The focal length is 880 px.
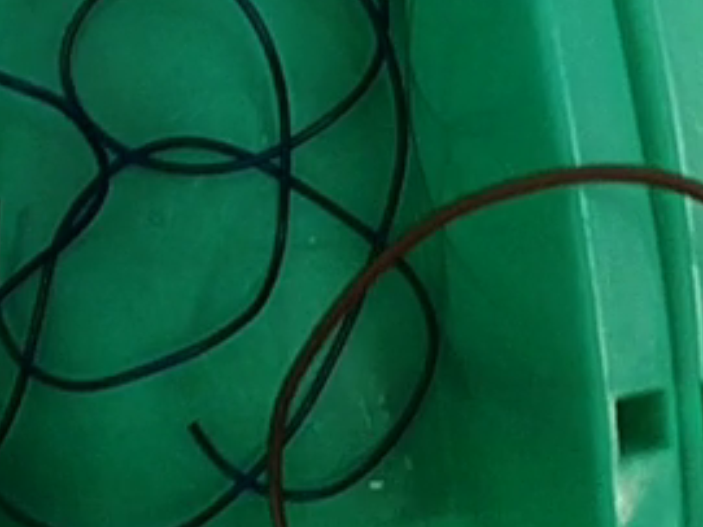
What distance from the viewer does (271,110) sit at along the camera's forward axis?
0.161 m

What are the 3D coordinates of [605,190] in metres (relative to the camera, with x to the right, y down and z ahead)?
(0.027, -0.007, 0.089)

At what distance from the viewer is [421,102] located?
0.517ft

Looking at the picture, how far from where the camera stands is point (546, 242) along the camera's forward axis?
9.9 cm

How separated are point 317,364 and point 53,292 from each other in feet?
0.167

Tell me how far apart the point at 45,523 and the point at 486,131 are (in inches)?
4.26

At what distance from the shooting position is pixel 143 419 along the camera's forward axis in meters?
0.158

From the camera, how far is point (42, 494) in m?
0.155

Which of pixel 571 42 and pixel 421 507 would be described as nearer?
pixel 571 42

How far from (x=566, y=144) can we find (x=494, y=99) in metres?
0.023

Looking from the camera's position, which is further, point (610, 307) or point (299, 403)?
point (299, 403)

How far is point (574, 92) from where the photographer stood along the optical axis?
8.9 cm

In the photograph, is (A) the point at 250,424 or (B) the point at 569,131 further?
(A) the point at 250,424

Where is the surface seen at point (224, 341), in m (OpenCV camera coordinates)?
(-0.023, 0.014, 0.160)

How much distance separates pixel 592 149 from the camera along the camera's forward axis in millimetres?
89

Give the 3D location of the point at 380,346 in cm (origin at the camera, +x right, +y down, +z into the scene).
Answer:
(0.5, 1.5, 16.2)

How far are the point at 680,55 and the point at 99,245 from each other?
0.109 m

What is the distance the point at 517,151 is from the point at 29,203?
96 mm

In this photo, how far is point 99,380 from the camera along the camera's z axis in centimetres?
14.8

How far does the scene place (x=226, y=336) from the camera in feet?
0.497
